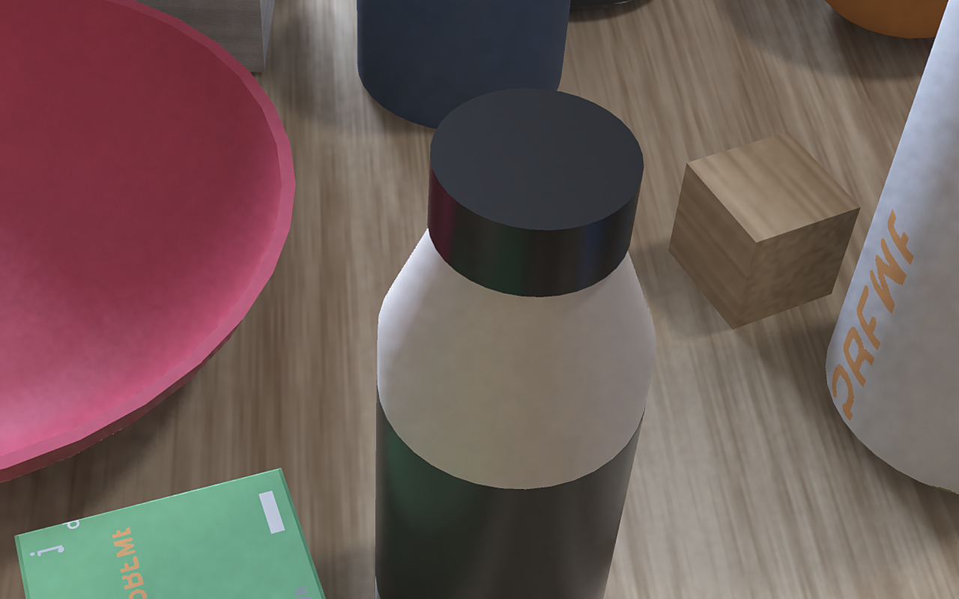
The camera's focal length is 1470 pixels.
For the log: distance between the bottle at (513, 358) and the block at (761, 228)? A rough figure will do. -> approximately 14 centimetres
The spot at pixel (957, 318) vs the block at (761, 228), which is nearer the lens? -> the spot at pixel (957, 318)
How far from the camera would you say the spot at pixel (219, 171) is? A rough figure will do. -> approximately 35 centimetres
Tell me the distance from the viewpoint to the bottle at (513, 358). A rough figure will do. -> approximately 21 centimetres
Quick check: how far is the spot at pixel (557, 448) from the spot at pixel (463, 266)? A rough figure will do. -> approximately 3 centimetres
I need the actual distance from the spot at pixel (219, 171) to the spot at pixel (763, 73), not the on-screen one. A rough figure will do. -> approximately 16 centimetres
